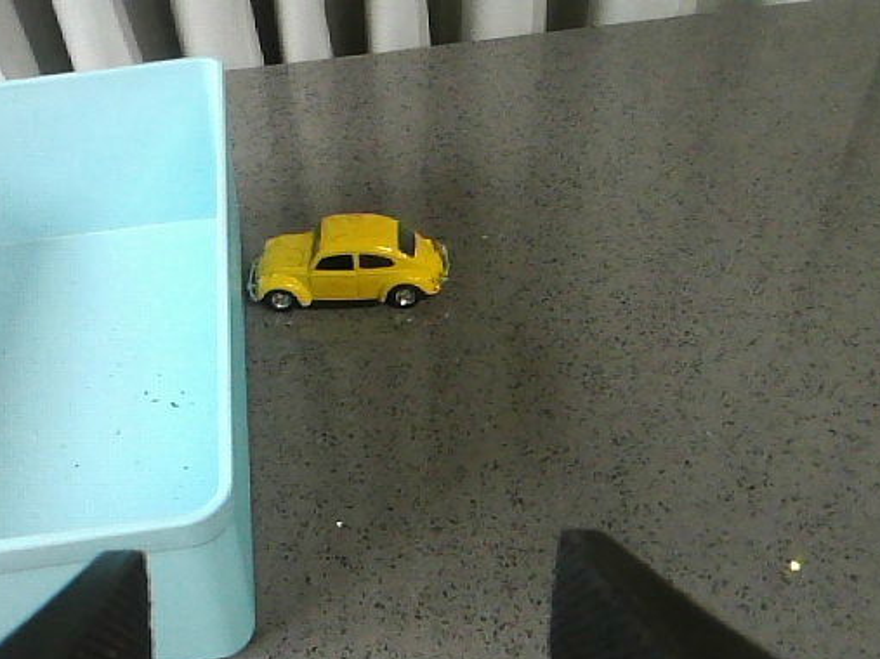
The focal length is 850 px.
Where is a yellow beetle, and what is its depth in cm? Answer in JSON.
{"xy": [356, 255], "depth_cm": 45.5}
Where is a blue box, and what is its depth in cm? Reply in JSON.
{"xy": [32, 356], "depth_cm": 45.7}
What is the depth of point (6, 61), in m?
0.67
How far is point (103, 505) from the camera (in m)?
0.39
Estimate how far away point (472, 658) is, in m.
0.32
